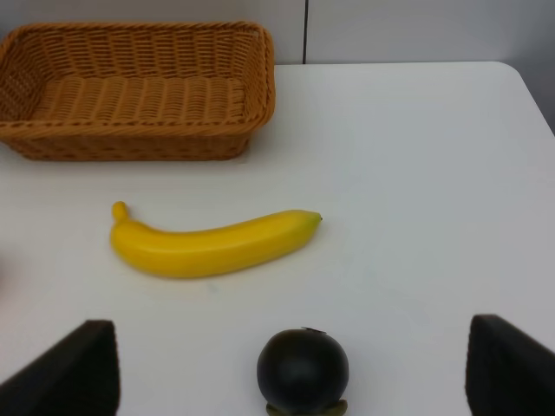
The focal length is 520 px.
Along the viewing direction, how far away is the spot at pixel (x=15, y=70)? -> 57.8 centimeters
From where this photo was taken, how far away is the spot at pixel (x=373, y=242)? -> 47.3 centimeters
The spot at pixel (x=59, y=304) from the spot at pixel (x=460, y=284), distance? -> 33.1 centimeters
Tell which is farther away: the spot at pixel (x=460, y=284) or the spot at pixel (x=86, y=63). -> the spot at pixel (x=86, y=63)
So how far is the spot at pixel (x=166, y=133) from the spot at pixel (x=40, y=251)? -> 15.2 centimeters
